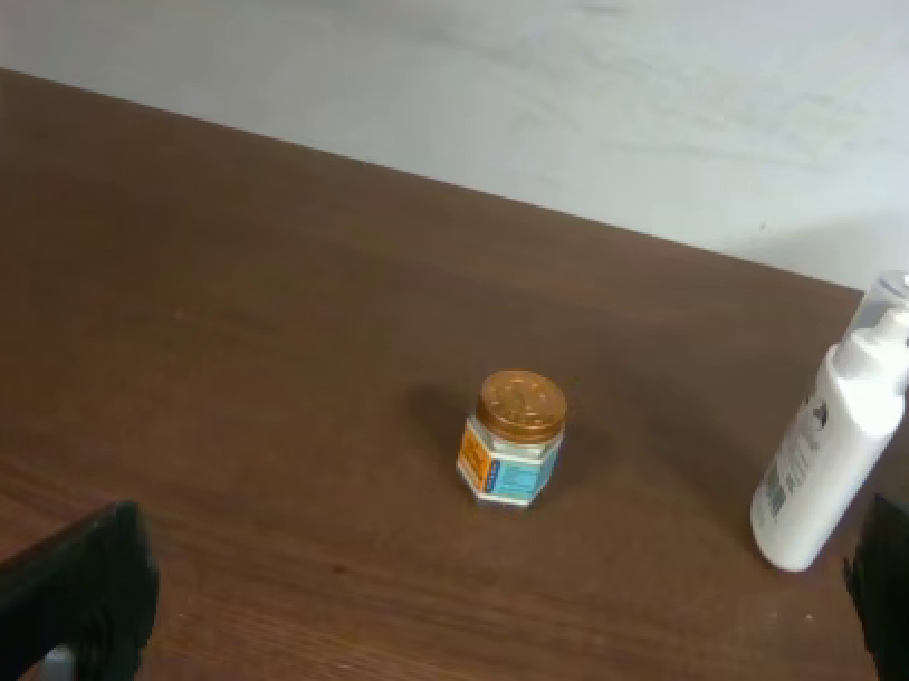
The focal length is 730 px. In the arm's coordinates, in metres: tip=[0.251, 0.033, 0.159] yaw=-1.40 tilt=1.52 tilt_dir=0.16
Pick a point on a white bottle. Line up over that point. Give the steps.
White bottle: at (849, 416)
Going straight down, the gripper lands: below the image
Error right in the image ≈ 0.156 m
Error up in the image ≈ 0.160 m
Image right, in the arm's axes = (cos(yaw), sin(yaw)) = (cos(-1.40), sin(-1.40)) = (0.170, -0.985)
Image up, in the arm's axes = (-sin(yaw), cos(yaw)) = (0.985, 0.170)
Move = error right × image right + error up × image up = 0.156 × (0.170, -0.985) + 0.160 × (0.985, 0.170) = (0.184, -0.126) m
New position = tip + move = (0.251, 0.033) + (0.184, -0.126) = (0.435, -0.093) m
Length of the move = √(0.184² + (-0.126)²) = 0.223 m
Already lined up (within 0.02 m)? 0.223 ≥ 0.02, so no
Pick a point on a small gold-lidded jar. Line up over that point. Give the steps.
Small gold-lidded jar: at (512, 438)
Going straight down, the gripper lands: below the image
Error right in the image ≈ 0.028 m
Error up in the image ≈ 0.171 m
Image right, in the arm's axes = (cos(yaw), sin(yaw)) = (cos(-1.40), sin(-1.40)) = (0.170, -0.985)
Image up, in the arm's axes = (-sin(yaw), cos(yaw)) = (0.985, 0.170)
Move = error right × image right + error up × image up = 0.028 × (0.170, -0.985) + 0.171 × (0.985, 0.170) = (0.173, 0.001) m
New position = tip + move = (0.251, 0.033) + (0.173, 0.001) = (0.424, 0.034) m
Length of the move = √(0.173² + 0.001²) = 0.173 m
Already lined up (within 0.02 m)? 0.173 ≥ 0.02, so no
